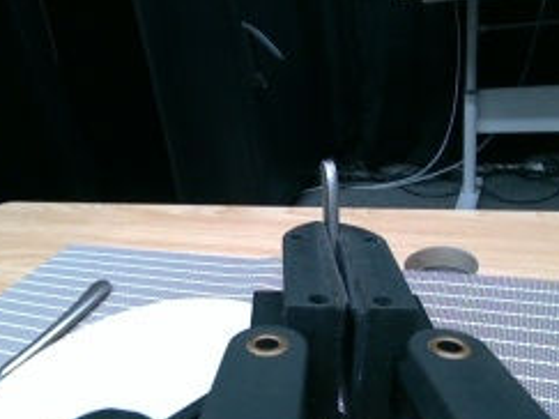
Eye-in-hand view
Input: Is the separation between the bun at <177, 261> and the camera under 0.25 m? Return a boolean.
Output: not in this picture
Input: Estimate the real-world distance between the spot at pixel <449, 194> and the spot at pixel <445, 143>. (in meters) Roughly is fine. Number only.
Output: 0.2
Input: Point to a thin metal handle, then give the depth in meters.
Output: <330, 199>, 0.1 m
